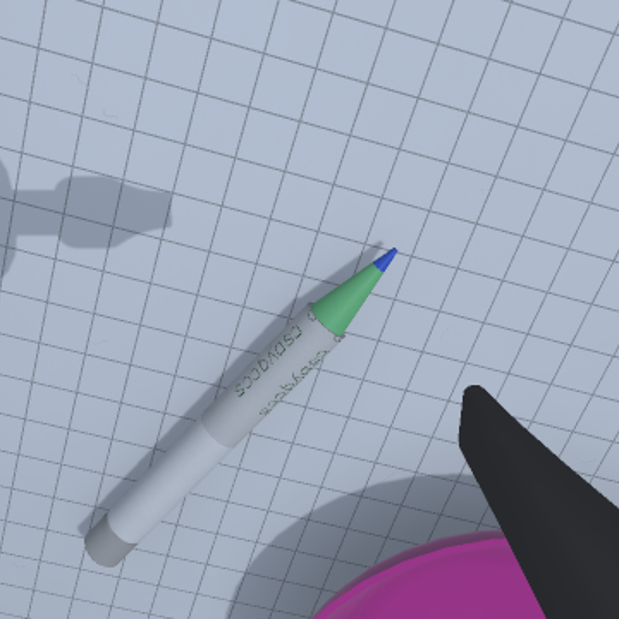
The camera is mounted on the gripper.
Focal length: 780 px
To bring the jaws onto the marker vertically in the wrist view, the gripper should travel 2.5 in down.
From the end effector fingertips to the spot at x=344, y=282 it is 5.1 in.
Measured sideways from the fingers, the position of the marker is 0.3 in to the right.
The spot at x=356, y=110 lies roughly 5.4 in from the fingertips.
